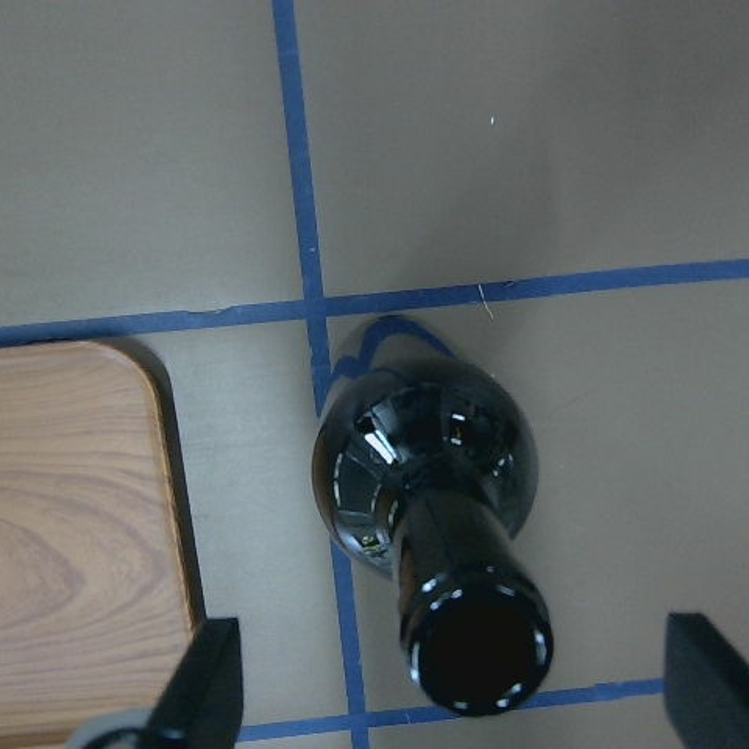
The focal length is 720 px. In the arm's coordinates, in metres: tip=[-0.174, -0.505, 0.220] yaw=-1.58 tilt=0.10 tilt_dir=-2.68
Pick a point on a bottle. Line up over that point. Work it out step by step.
Bottle: at (425, 459)
Where the gripper would land: (448, 635)
Error right in the image ≈ -0.001 m
Error up in the image ≈ 0.026 m
Image right, in the arm's axes = (cos(yaw), sin(yaw)) = (cos(-1.58), sin(-1.58)) = (-0.009, -1.000)
Image up, in the arm's axes = (-sin(yaw), cos(yaw)) = (1.000, -0.009)
Move = error right × image right + error up × image up = -0.001 × (-0.009, -1.000) + 0.026 × (1.000, -0.009) = (0.026, 0.001) m
Goal = tip + move = (-0.174, -0.505) + (0.026, 0.001) = (-0.148, -0.504) m
Length of the move = √(0.026² + 0.001²) = 0.026 m
Lined up before moving (within 0.02 m)? 0.026 ≥ 0.02, so no
